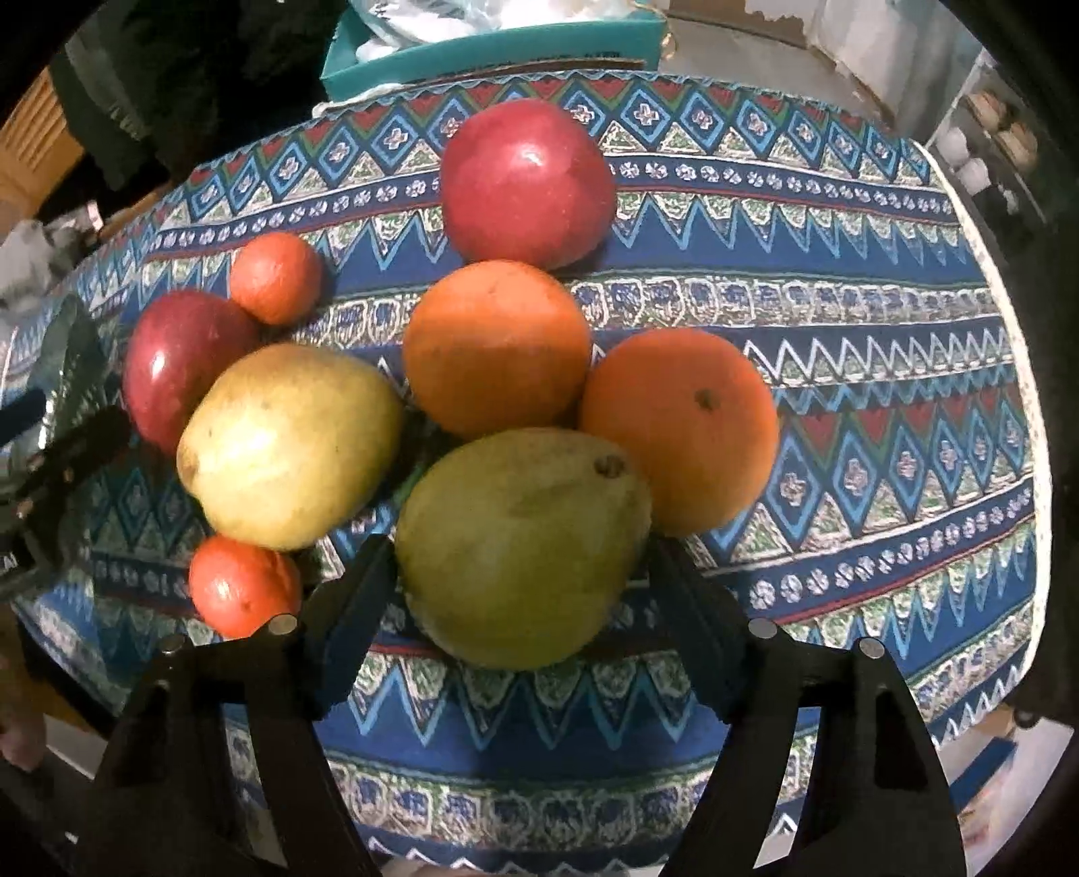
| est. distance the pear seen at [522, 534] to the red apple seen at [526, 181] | 10.7 cm |
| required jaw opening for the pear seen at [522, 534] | 5.6 cm |
